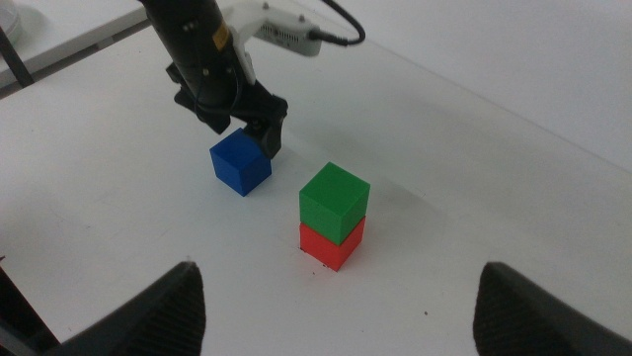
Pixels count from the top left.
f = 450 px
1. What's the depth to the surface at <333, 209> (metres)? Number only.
0.405
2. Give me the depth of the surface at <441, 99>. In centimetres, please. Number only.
67.3
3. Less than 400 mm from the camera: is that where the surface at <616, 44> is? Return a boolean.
False
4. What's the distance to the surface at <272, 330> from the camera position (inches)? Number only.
17.2
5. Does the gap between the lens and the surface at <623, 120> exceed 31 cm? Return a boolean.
True
